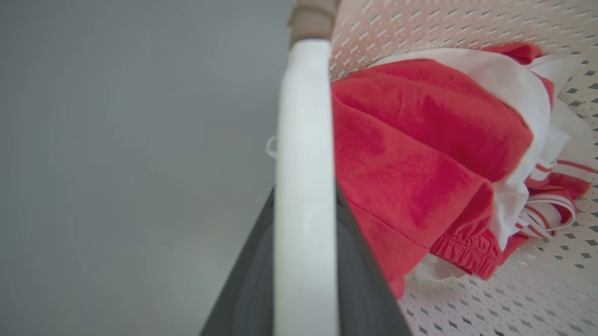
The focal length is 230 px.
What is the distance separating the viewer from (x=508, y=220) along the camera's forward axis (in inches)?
6.10

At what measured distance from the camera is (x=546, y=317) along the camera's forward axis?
0.152 meters

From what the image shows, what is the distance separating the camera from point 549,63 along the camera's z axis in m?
0.154

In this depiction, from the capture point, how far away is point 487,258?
0.142 meters

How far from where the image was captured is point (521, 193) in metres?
0.148
